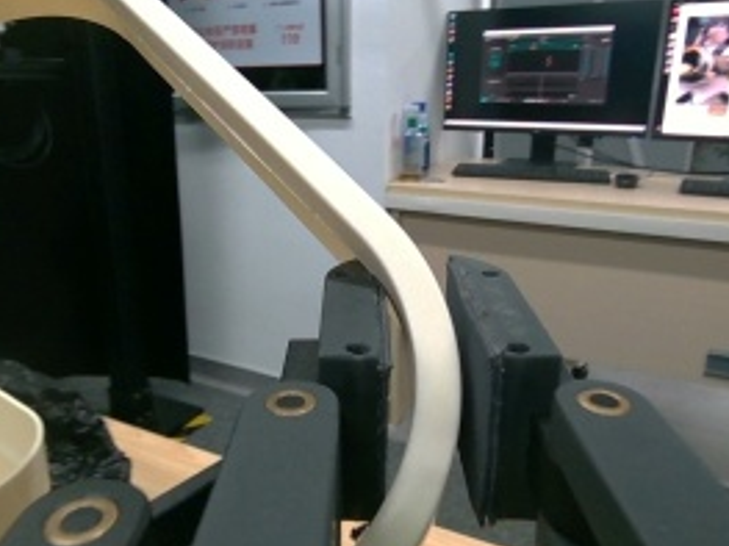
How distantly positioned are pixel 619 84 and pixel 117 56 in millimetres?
1330

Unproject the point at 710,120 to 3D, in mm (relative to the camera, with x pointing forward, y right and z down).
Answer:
(1531, 885, -390)

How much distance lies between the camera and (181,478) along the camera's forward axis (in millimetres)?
642

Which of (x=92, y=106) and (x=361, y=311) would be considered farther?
(x=92, y=106)

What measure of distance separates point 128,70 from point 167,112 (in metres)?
0.143

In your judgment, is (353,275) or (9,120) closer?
(353,275)

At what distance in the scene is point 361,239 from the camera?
3.78 inches

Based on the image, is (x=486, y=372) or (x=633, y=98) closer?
(x=486, y=372)

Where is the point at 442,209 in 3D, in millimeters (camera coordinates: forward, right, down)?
(1530, 197, -162)

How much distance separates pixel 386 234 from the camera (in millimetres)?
96

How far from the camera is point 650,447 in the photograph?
2.47 inches

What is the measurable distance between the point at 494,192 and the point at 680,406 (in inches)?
38.11

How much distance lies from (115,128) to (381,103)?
708 millimetres

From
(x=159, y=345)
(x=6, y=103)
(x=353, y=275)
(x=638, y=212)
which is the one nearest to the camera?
(x=353, y=275)

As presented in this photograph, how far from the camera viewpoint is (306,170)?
103 millimetres

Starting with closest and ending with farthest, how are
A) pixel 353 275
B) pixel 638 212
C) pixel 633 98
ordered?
pixel 353 275, pixel 638 212, pixel 633 98

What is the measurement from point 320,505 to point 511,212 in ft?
4.752

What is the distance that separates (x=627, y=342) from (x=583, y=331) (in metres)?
0.103

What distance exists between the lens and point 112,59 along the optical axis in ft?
5.058

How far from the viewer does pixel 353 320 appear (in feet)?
0.282

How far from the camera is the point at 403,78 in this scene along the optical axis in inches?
62.08

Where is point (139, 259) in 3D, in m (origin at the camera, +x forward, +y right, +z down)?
(1.739, -0.650, -0.040)

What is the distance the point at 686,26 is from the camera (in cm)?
150.5
